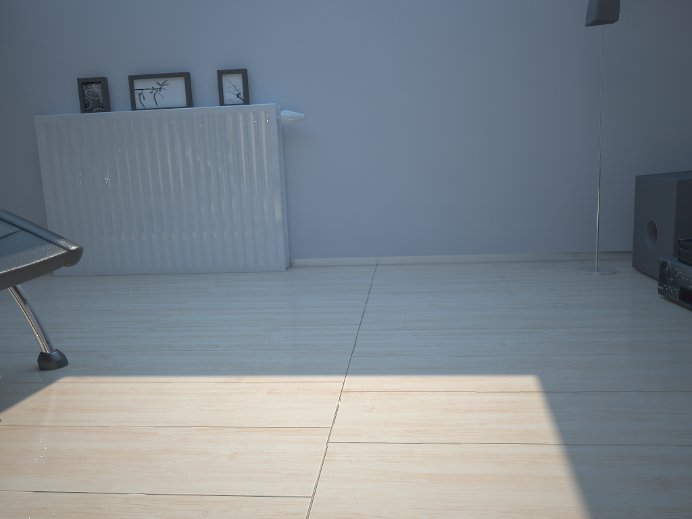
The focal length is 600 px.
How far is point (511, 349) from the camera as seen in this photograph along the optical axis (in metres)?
1.65

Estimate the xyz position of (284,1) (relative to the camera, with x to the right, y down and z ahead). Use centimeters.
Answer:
(-29, -122, 283)

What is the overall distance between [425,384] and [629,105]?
2.00 m

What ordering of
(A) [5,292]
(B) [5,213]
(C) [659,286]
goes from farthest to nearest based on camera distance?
(A) [5,292]
(C) [659,286]
(B) [5,213]

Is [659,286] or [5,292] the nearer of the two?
[659,286]

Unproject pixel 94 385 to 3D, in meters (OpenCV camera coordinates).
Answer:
(-0.63, 0.32, 1.51)

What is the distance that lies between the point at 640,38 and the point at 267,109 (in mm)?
1725

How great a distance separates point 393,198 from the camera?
2935mm

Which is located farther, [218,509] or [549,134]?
[549,134]

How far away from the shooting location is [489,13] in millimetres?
2745

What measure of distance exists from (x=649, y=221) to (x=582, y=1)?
1.06 metres

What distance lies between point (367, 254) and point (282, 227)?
450 mm

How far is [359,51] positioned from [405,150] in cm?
51

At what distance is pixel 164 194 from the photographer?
2.92 meters

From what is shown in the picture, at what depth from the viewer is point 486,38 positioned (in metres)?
2.76

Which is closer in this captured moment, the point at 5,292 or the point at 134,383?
the point at 134,383

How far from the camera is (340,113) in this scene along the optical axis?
2891 mm

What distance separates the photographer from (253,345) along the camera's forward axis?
1776 millimetres

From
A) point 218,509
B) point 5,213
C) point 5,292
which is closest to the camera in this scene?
point 218,509

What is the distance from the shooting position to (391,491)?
0.98 metres

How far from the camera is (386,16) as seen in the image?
279 cm

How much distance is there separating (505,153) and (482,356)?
1.51 metres

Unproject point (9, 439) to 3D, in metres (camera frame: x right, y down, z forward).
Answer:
(-0.69, 0.37, 1.22)
